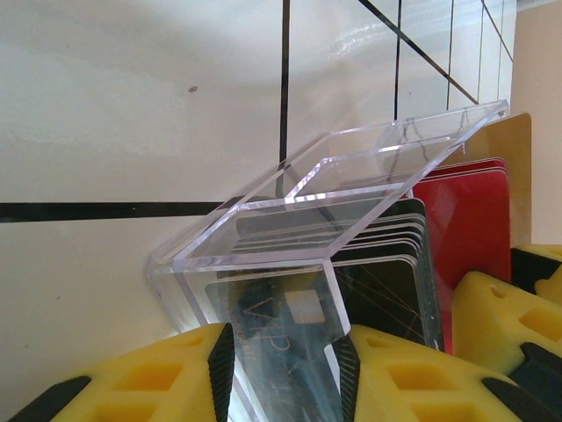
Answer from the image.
### Is the red card @ (467, 204) positioned less than 20 cm from the arm's fingertips? Reply YES or NO.
YES

